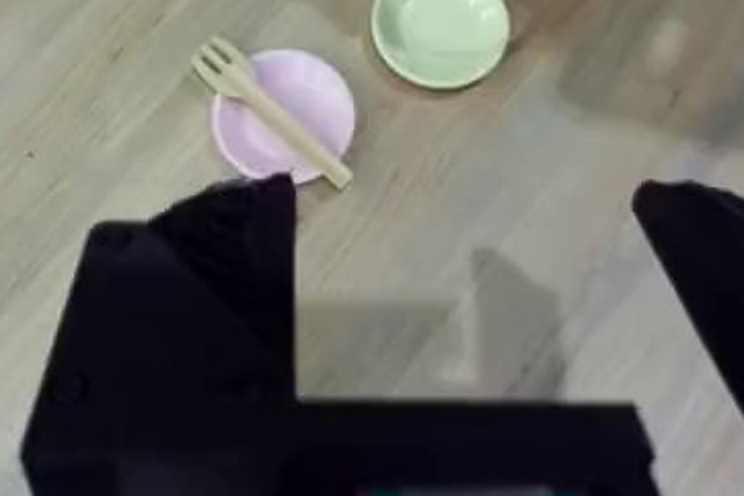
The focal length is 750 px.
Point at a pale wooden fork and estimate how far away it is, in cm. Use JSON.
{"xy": [225, 66], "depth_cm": 41.7}
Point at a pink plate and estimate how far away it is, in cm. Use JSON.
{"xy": [301, 83], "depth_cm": 42.5}
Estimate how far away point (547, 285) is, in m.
0.400
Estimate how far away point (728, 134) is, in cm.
42.6
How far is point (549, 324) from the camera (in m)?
0.394
